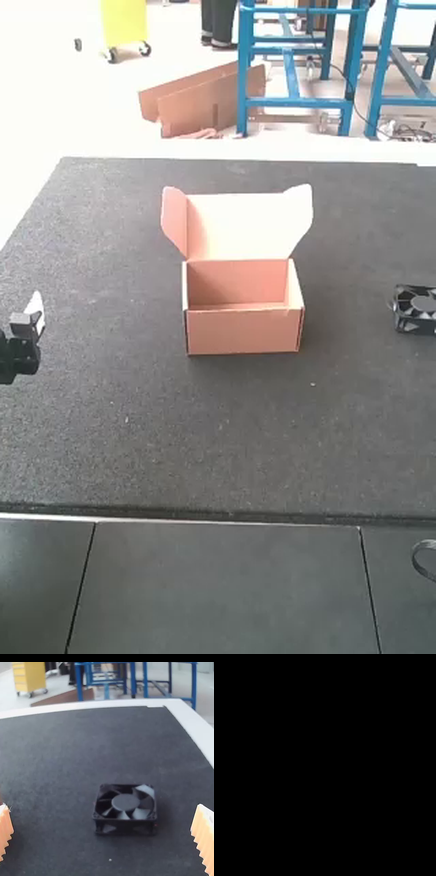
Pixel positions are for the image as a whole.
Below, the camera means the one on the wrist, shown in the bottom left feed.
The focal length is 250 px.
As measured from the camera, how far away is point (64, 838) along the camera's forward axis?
1.168ft

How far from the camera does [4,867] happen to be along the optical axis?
0.301 meters

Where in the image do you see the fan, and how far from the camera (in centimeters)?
(125, 808), 36.5 centimeters

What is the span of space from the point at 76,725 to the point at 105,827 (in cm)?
50.0

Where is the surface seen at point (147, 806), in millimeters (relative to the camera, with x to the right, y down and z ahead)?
(62, 57, 368)

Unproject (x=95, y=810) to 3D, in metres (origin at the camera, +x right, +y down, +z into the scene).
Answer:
(-0.018, 0.062, 0.366)

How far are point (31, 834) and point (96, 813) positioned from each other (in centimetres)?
11.0

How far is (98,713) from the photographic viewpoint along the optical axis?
887 mm

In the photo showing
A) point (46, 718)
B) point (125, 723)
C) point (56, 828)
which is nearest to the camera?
point (56, 828)

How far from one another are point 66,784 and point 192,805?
0.813 feet

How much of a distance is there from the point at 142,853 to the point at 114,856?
4.0 centimetres

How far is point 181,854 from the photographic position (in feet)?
1.028

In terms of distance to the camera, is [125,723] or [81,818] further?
[125,723]

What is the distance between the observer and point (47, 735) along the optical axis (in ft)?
2.389

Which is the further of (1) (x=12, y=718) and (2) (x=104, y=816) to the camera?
(1) (x=12, y=718)

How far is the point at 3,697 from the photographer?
204.24 inches

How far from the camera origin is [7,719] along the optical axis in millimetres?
951

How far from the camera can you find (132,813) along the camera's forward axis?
0.360m
